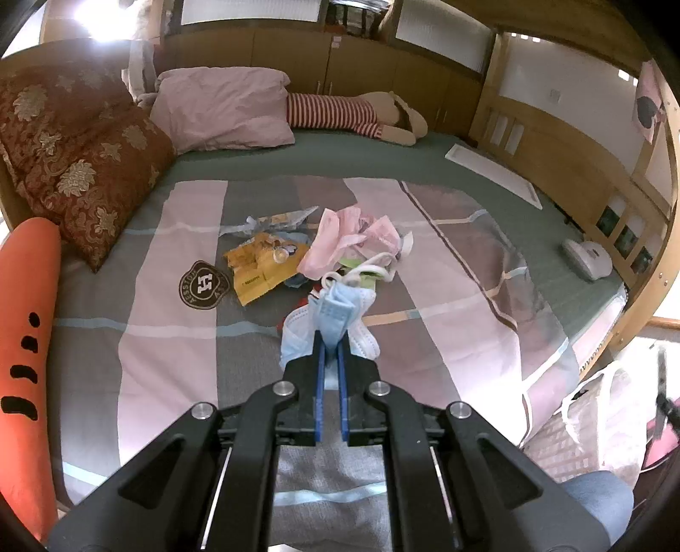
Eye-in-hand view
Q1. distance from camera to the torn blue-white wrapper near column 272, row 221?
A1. Approximately 16.5 inches.

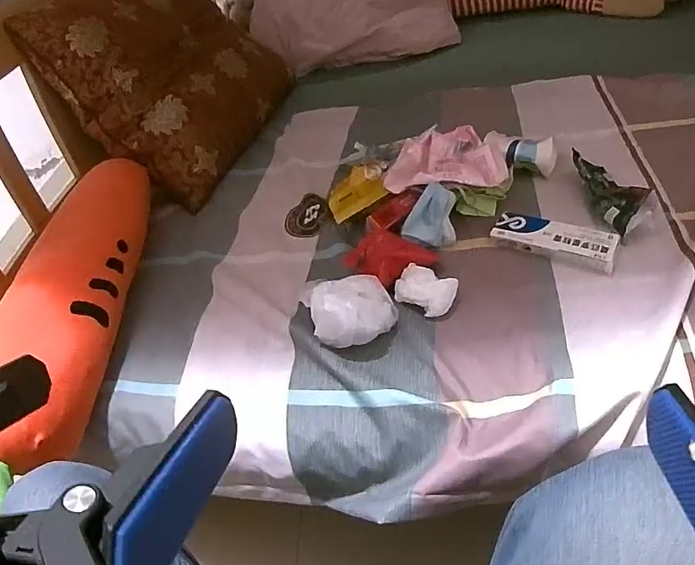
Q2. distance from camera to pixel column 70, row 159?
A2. Approximately 29.5 inches.

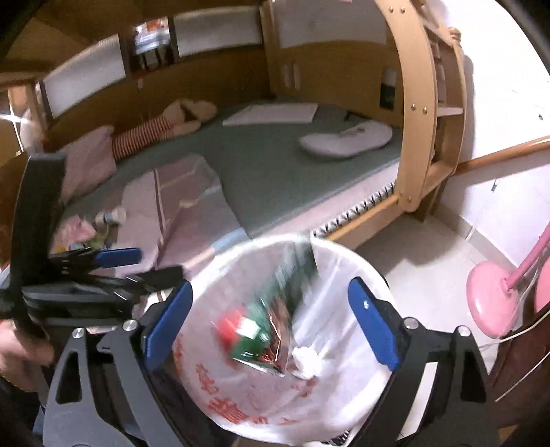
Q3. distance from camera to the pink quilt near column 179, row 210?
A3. Approximately 20.3 inches.

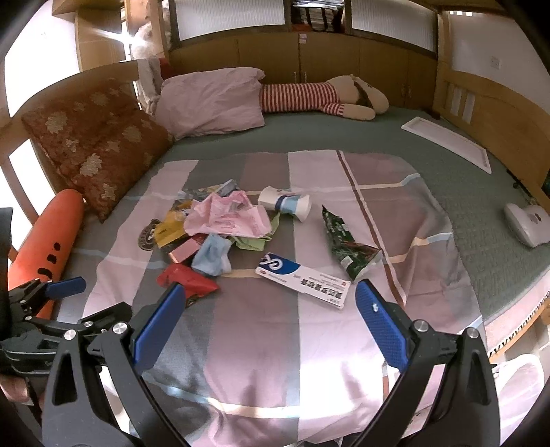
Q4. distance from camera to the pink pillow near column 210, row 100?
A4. Approximately 29.9 inches.

